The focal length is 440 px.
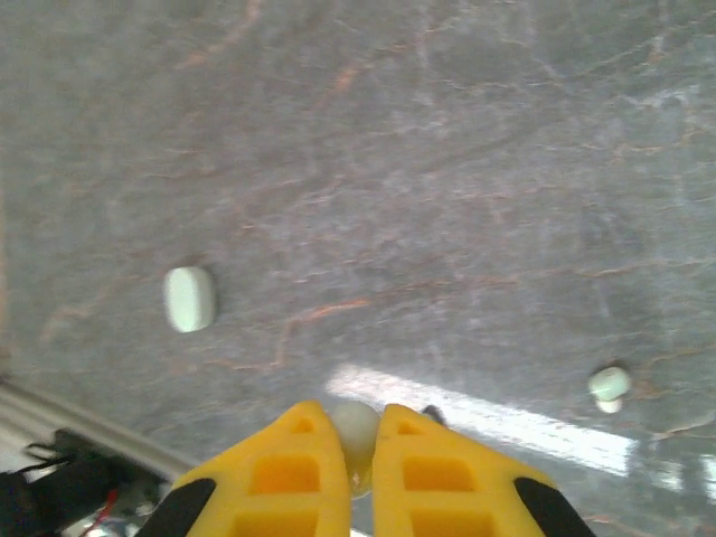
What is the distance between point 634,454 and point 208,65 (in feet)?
1.438

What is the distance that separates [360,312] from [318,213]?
0.280 ft

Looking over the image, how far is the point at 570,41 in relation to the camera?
254 mm

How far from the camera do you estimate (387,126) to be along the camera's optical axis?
12.32 inches

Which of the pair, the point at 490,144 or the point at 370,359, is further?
the point at 370,359

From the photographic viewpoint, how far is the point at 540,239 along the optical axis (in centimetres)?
27.1

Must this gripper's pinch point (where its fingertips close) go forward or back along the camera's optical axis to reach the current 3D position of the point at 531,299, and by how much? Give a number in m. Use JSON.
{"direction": "forward", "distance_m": 0.183}

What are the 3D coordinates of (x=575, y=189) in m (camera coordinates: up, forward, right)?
(0.045, 0.259, 0.127)

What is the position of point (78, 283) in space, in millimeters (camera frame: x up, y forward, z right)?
(-22, 518, -339)

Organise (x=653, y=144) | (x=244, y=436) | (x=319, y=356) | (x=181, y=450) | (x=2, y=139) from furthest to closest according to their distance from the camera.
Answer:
(x=2, y=139)
(x=181, y=450)
(x=244, y=436)
(x=319, y=356)
(x=653, y=144)

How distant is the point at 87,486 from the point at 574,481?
1.581 feet

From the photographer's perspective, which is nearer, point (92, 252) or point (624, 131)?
point (624, 131)

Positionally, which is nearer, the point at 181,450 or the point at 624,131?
the point at 624,131

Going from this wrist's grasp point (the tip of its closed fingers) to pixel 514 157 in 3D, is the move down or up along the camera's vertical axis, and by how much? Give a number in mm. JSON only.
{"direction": "up", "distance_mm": 103}

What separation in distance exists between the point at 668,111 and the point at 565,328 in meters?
0.133

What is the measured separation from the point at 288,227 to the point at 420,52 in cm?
16.6

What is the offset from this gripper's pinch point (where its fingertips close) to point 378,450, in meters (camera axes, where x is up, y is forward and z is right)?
(0.005, -0.021, 0.002)

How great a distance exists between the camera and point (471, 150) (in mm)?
287

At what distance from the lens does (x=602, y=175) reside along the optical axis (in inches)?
9.92

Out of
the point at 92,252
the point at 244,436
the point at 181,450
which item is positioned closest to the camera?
the point at 244,436

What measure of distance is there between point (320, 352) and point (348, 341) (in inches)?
1.17

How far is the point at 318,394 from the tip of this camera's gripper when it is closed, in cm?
28.1

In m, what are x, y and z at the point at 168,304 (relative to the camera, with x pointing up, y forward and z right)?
(-0.037, 0.405, -0.181)

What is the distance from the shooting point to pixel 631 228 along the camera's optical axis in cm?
24.8

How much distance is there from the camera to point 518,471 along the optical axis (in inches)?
2.56

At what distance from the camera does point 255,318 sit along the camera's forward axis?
38.8 centimetres

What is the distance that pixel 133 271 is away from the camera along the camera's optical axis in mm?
465
